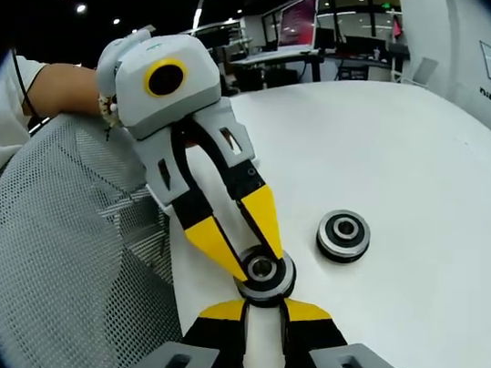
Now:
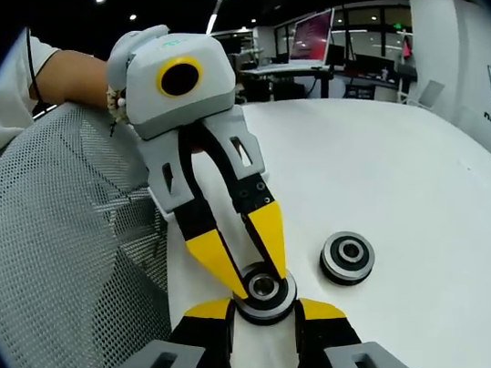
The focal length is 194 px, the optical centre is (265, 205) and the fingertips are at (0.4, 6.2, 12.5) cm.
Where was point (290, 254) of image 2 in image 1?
[284, 235]
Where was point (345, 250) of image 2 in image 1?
[340, 228]
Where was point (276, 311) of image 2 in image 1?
[275, 291]
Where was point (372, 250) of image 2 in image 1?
[367, 226]
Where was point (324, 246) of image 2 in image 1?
[320, 225]
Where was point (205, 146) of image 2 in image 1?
[198, 139]
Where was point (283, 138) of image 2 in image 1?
[276, 124]
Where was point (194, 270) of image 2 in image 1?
[196, 259]
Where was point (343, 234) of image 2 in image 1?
[338, 212]
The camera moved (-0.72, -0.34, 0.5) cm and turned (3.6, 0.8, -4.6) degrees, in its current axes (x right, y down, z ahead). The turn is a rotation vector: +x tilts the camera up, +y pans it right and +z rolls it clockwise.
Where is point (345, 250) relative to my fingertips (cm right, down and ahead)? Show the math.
Match in image 1: (340, 228)
Lens distortion: too large to triangulate
Estimated depth ≈ 13.3 cm
Right of the camera ≈ 6.0 cm
Down from the camera ≈ 3.4 cm
From the fingertips = (right, down, depth) − fingertips = (6.0, 3.4, 13.3) − (0.4, 6.2, 12.5) = (5.6, -2.8, 0.8) cm
Would the fingertips close on that exact spot? no
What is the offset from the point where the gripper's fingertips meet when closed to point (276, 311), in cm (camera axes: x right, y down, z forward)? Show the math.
Match in image 1: (275, 291)
Lens distortion: too large to triangulate
Estimated depth ≈ 10.6 cm
Right of the camera ≈ 0.7 cm
Down from the camera ≈ 6.5 cm
From the fingertips = (right, down, depth) − fingertips = (0.7, 6.5, 10.6) − (0.4, 6.2, 12.5) = (0.3, 0.3, -1.9) cm
Would the fingertips close on that exact spot? yes
